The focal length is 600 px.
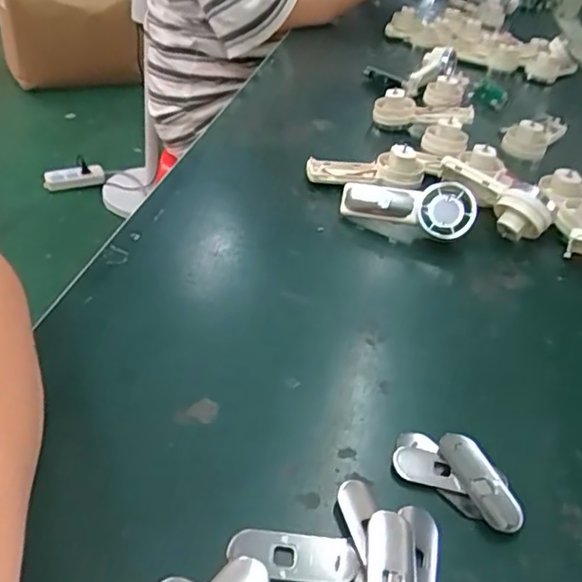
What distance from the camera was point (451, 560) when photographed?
243 mm

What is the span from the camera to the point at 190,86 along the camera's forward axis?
94.9cm

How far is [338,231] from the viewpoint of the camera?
17.02 inches

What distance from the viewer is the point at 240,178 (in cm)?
48.2

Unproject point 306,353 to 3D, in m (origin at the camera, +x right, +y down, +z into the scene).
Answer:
(0.009, 0.035, 0.330)

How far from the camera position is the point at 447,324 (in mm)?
357

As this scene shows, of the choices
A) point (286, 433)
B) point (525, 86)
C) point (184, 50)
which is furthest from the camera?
point (184, 50)

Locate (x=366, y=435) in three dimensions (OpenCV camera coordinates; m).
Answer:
(0.036, 0.070, 0.288)

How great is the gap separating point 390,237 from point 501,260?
80mm

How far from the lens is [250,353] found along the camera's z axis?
32.1cm

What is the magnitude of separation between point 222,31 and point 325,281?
0.560m

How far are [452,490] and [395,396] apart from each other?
5.7 centimetres

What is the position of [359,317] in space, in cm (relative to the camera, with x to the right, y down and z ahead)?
(4.0, 1.6, 35.5)

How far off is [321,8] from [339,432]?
0.961m

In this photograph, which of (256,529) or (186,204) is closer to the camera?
(256,529)

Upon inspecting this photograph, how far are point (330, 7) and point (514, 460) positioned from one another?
3.175 feet

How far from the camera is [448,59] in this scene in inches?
26.43

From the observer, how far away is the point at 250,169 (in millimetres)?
499

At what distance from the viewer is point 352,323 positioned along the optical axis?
350 millimetres

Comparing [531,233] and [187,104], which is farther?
[187,104]

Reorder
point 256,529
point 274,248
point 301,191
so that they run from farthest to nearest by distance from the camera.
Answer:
point 301,191 → point 274,248 → point 256,529

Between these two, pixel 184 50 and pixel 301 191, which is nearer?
pixel 301 191

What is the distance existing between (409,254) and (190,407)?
217mm
